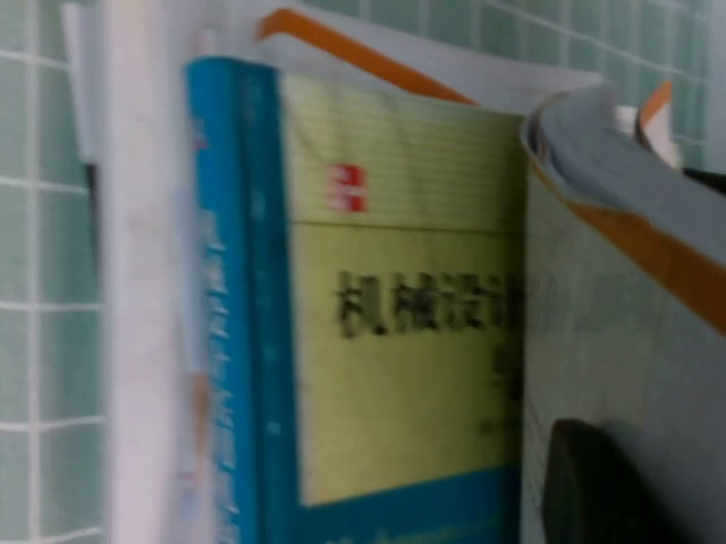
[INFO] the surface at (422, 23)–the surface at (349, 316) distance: 0.21 m
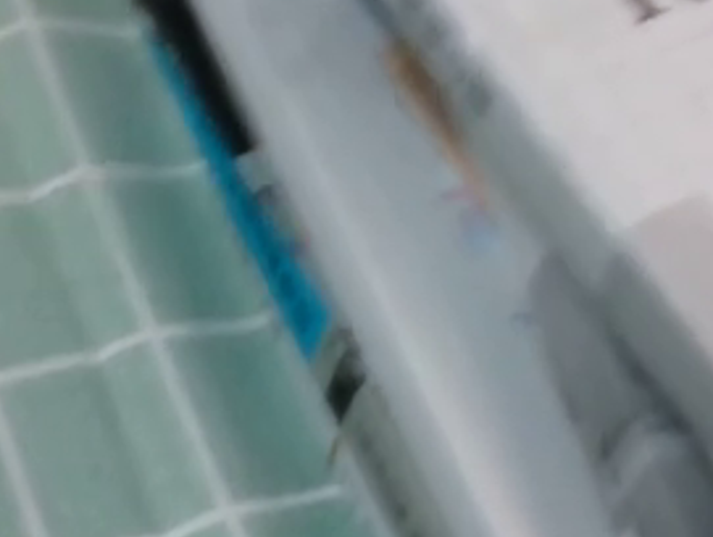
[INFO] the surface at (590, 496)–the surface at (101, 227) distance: 0.16 m
